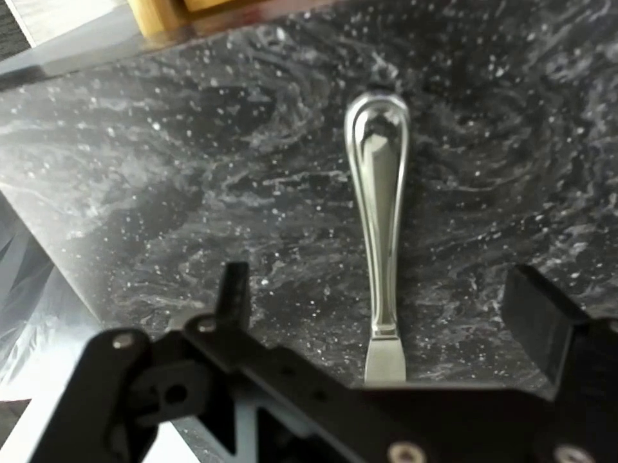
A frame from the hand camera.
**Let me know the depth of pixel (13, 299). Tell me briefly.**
0.632 metres or so.

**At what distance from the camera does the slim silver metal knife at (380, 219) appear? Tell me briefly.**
Roughly 0.179 metres from the viewpoint.

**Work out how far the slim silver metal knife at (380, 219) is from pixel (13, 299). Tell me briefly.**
That's roughly 0.634 metres.

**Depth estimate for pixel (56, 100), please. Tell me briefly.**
I'd estimate 0.166 metres.

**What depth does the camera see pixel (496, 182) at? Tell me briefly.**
About 0.170 metres from the camera.

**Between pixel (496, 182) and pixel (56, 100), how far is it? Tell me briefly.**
0.159 metres

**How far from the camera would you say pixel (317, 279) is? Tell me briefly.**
The camera is 0.206 metres from pixel (317, 279).

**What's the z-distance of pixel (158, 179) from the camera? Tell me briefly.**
0.182 metres, roughly.

